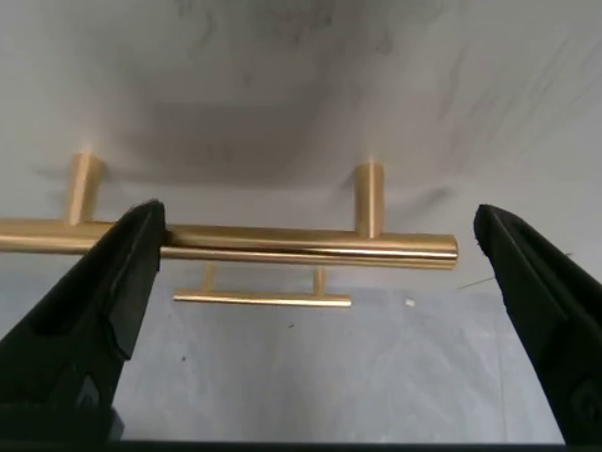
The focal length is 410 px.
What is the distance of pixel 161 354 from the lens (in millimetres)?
460

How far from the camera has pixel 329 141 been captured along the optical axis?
0.159 meters

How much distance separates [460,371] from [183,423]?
0.313 metres

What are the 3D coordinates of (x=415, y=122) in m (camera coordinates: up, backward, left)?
(0.037, -0.148, -0.041)

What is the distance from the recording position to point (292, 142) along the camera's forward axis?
0.162 metres

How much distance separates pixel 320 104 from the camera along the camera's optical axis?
0.475 feet

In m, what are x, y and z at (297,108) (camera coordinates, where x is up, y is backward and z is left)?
(0.043, -0.148, 0.001)

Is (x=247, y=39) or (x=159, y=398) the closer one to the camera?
(x=247, y=39)

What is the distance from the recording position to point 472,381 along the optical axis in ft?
1.510

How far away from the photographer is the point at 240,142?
163 millimetres

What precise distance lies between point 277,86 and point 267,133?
0.076 ft

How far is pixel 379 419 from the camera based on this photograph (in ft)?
1.461

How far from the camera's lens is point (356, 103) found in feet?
0.465

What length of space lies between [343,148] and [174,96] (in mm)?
66

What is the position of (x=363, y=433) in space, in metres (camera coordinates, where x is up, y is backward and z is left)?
(-0.226, -0.444, -0.067)

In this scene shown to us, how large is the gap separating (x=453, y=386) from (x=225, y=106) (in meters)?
0.429

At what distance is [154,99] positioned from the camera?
0.140 metres

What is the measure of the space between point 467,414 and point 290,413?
0.194 meters

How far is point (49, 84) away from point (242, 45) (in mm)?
68
